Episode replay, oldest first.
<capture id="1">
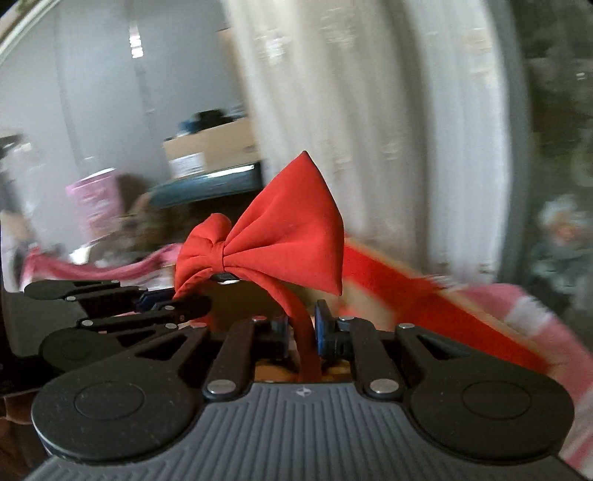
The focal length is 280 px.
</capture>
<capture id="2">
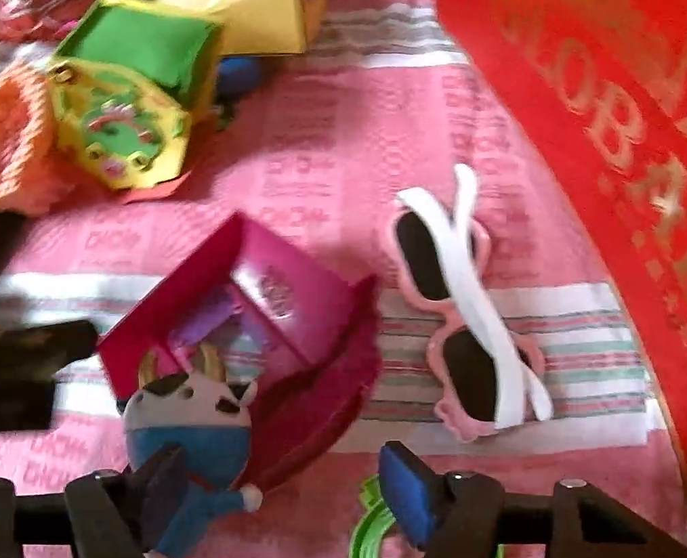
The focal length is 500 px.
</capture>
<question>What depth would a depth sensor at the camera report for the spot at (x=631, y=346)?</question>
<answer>About 219 millimeters.</answer>
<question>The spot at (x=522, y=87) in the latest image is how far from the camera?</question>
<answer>It's roughly 262 millimeters from the lens.</answer>
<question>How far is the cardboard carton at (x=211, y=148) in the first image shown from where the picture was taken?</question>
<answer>Somewhere near 678 millimeters.</answer>
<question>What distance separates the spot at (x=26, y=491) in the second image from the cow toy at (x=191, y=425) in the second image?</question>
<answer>Just about 156 millimeters.</answer>
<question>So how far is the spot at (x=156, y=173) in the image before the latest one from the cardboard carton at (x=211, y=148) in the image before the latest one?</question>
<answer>It comes to 537 millimeters.</answer>
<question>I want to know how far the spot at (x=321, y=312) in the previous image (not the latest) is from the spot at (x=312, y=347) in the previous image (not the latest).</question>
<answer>I get 20 millimeters.</answer>
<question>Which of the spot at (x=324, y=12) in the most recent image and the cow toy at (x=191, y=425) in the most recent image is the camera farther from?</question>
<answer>Looks like the spot at (x=324, y=12) in the most recent image.</answer>
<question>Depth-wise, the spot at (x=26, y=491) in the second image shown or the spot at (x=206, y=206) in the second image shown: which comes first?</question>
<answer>The spot at (x=26, y=491) in the second image shown is nearer.</answer>
